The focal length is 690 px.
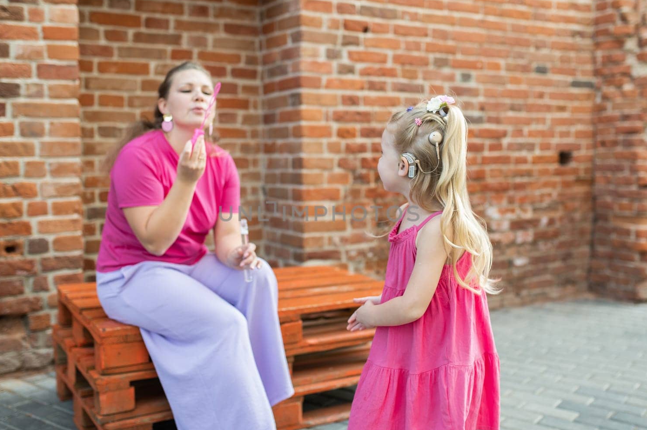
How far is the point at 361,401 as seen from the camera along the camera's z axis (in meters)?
1.94

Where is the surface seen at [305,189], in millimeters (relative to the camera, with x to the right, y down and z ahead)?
(-105, -149, 4049)

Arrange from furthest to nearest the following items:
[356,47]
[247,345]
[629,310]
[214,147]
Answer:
[629,310], [356,47], [214,147], [247,345]

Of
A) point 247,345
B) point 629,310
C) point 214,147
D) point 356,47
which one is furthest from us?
point 629,310

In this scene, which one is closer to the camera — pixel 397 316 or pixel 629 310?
pixel 397 316

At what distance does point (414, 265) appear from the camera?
1.88 metres

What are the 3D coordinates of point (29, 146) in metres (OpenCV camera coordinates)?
(-1.43, -0.33, 3.32)

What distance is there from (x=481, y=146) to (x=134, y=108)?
232 cm

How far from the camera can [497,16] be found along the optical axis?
4.74m

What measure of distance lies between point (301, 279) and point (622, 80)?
3194 mm

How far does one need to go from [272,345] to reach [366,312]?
76 centimetres

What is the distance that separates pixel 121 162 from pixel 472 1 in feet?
9.70

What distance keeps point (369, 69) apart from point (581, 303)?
8.03 ft

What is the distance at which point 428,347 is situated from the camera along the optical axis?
6.27 feet

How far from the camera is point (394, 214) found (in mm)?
4332

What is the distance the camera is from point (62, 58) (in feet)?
11.0

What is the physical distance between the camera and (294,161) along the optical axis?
4.10 meters

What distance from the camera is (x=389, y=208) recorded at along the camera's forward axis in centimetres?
440

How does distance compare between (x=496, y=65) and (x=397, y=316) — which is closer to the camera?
(x=397, y=316)

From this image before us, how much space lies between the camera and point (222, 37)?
13.7ft

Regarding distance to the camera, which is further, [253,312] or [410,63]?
[410,63]

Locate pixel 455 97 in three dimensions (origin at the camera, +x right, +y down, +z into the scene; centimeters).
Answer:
(86, -76, 445)

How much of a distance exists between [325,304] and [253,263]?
1.45 ft
